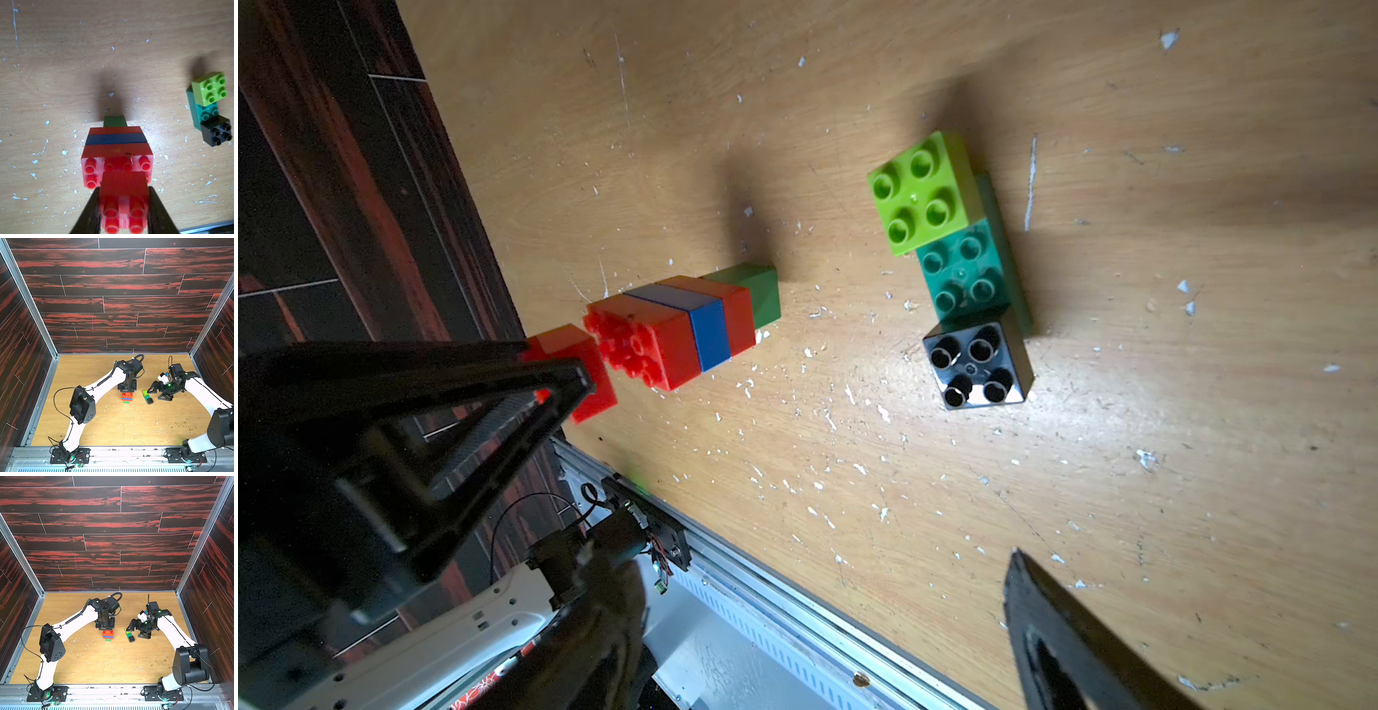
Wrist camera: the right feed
distance, fingertips to the teal bar seen at [973, 270] - 120 mm
the lime brick seen at [921, 190] up/down offset (gripper frame) - 73 mm up
left or right from the fingertips to the black brick seen at [976, 365] - Right
the lime brick seen at [921, 190] horizontal side vs hand - Right
forward reach from fingertips to the black brick seen at [976, 365] - 71 mm
forward distance from fingertips along the gripper's axis to the lime brick seen at [921, 190] - 88 mm
